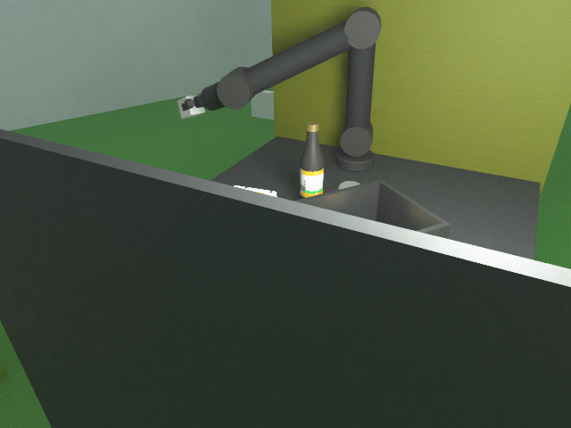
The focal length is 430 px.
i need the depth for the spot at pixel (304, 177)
Roughly 1091 mm.
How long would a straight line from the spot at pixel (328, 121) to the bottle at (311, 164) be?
Roughly 477 mm.
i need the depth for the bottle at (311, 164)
Roughly 1065 mm.
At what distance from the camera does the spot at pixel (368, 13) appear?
Roughly 1117 mm.
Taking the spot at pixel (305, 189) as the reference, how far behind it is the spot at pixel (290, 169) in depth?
Roughly 254 mm.
